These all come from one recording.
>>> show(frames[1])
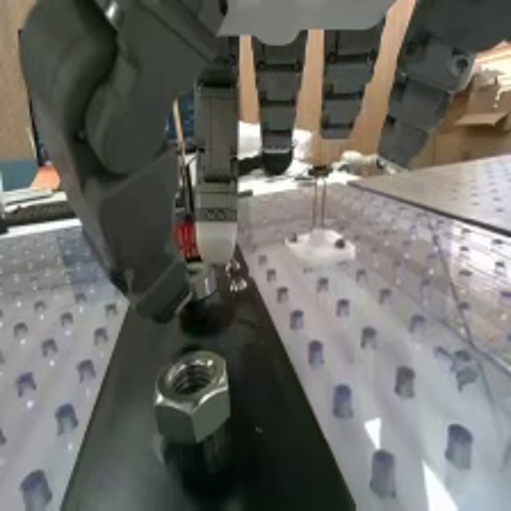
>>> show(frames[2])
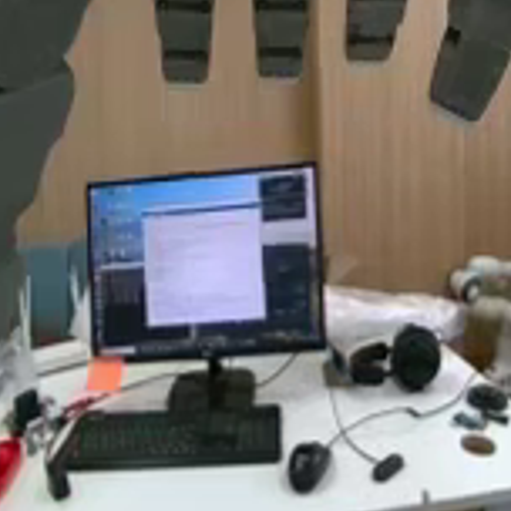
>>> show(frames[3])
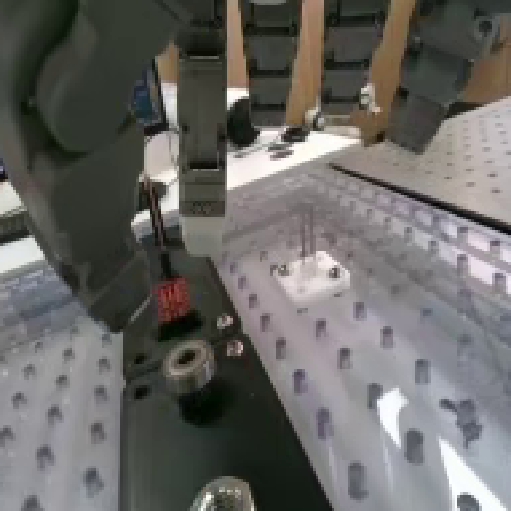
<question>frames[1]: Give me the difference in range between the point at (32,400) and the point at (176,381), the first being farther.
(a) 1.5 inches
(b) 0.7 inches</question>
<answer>a</answer>
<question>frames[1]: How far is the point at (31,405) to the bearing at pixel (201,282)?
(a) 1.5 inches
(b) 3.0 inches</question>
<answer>b</answer>
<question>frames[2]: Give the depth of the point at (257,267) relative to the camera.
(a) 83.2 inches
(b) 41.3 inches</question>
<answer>b</answer>
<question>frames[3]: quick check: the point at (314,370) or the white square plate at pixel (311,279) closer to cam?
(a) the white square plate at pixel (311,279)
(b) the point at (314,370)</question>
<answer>b</answer>
